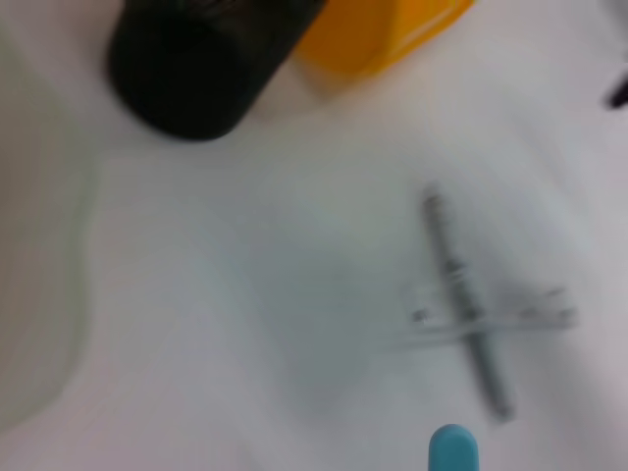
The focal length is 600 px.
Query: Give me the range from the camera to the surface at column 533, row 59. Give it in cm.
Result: 54.5 cm
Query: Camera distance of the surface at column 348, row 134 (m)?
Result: 0.380 m
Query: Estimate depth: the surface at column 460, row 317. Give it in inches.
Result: 13.9 in
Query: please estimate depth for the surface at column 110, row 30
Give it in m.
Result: 0.316 m
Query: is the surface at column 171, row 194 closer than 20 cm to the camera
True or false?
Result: False
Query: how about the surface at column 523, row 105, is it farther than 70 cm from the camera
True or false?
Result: False
